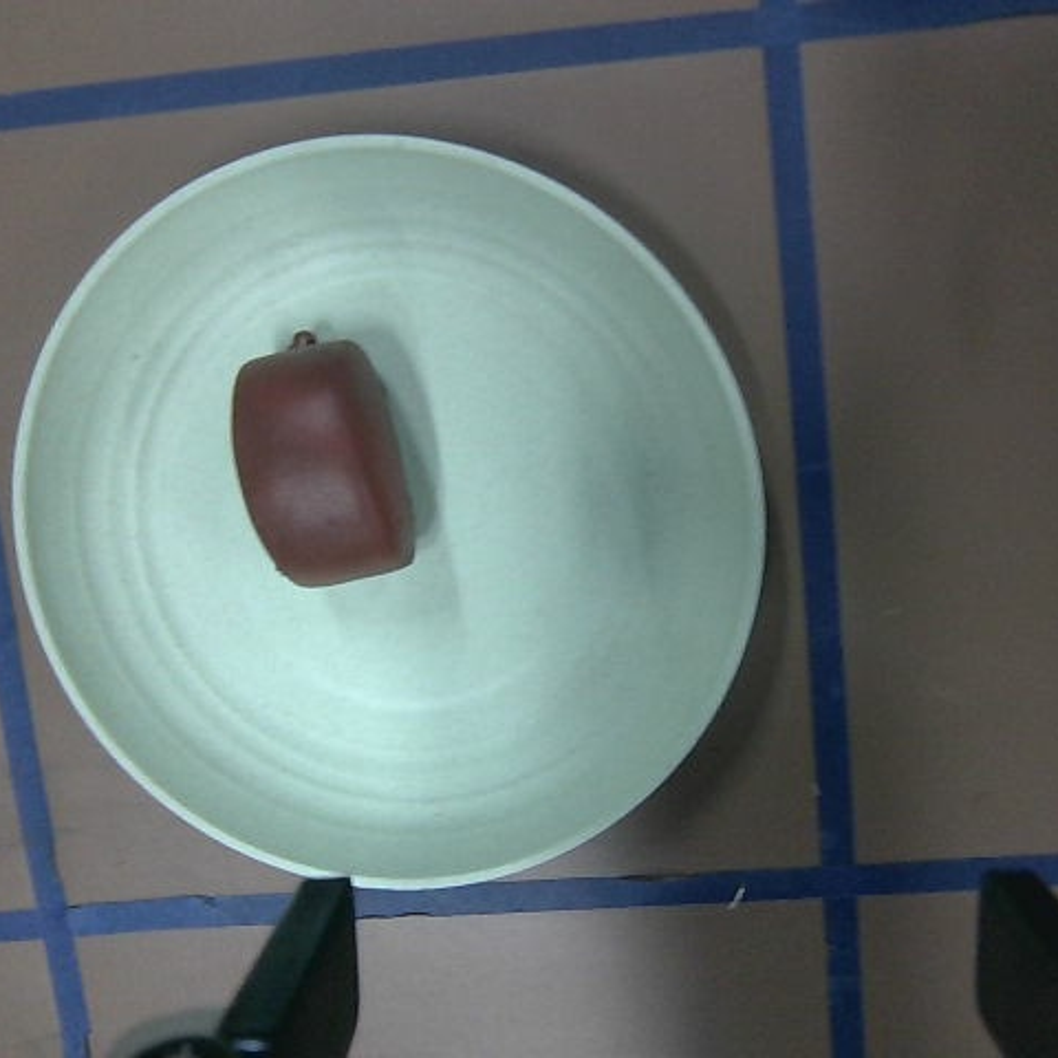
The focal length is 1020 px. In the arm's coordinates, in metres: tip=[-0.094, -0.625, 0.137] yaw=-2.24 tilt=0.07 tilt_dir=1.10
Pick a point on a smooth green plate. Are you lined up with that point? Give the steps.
Smooth green plate: pixel (439, 721)
Going straight down, the gripper lands at: (655, 689)
Offset right in the picture ≈ -0.063 m
Offset up in the picture ≈ -0.014 m
Picture right, in the arm's axes = (cos(yaw), sin(yaw)) = (cos(-2.24), sin(-2.24)) = (-0.620, -0.784)
Picture up, in the arm's axes = (-sin(yaw), cos(yaw)) = (0.784, -0.620)
Move = offset right × picture right + offset up × picture up = -0.063 × (-0.620, -0.784) + (-0.014) × (0.784, -0.620) = (0.028, 0.058) m
Target = tip + move = (-0.094, -0.625) + (0.028, 0.058) = (-0.066, -0.567) m
Length of the move = √(0.028² + 0.058²) = 0.064 m
Lined up (within 0.02 m)? 0.064 ≥ 0.02, so no
